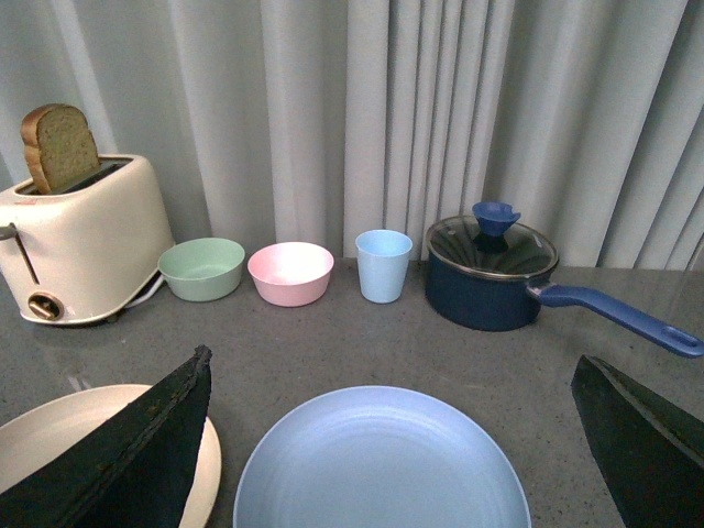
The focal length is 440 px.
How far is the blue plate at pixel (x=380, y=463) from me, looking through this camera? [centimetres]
38.4 centimetres
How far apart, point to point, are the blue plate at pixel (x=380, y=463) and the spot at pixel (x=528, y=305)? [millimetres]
276 millimetres
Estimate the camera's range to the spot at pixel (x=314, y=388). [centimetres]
46.5 centimetres
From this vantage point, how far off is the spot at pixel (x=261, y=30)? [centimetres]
56.2 centimetres
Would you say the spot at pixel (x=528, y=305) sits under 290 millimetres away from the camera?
no
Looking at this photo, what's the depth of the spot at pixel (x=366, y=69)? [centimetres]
53.7 centimetres
